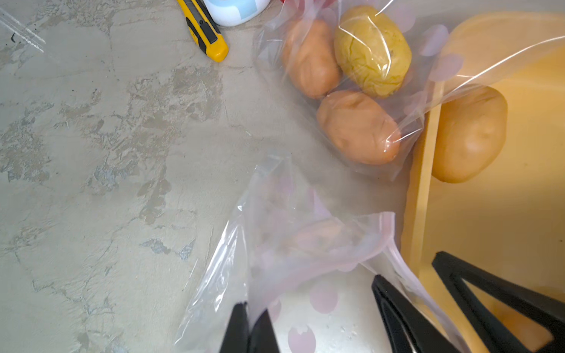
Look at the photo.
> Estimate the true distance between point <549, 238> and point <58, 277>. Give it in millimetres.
approximately 566 millimeters
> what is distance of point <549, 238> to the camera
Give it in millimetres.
approximately 296 millimeters
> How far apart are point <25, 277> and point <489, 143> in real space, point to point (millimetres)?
approximately 555 millimeters
